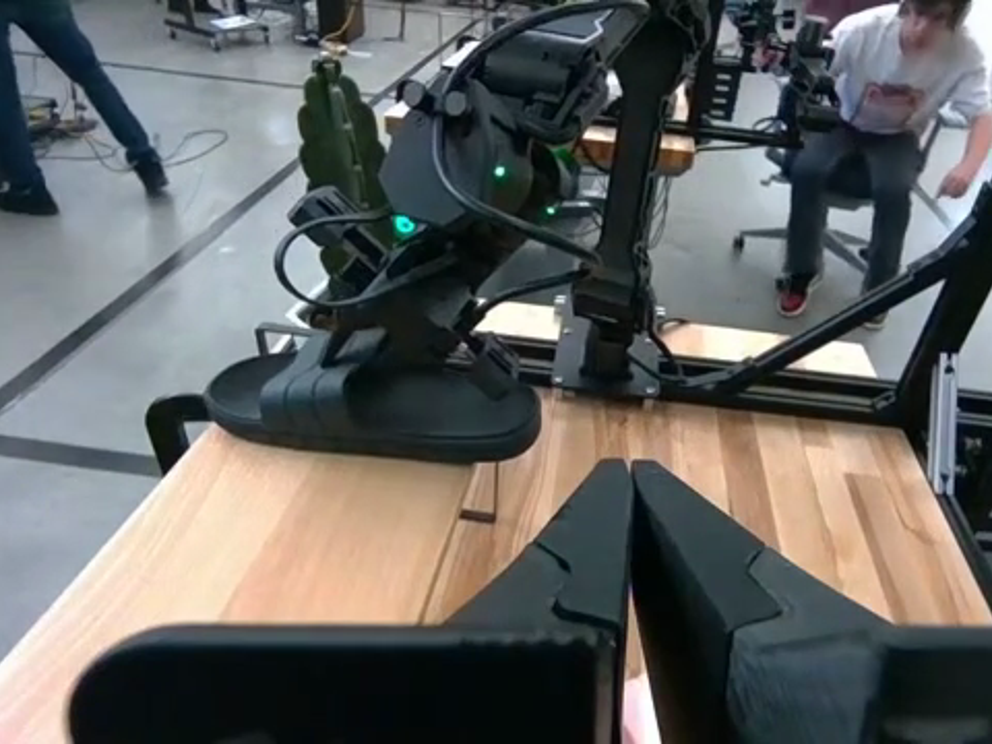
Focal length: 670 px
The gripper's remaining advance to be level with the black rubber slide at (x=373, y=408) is 36.5 cm.
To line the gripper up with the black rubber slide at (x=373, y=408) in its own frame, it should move 16.5 cm left and 13.6 cm down.
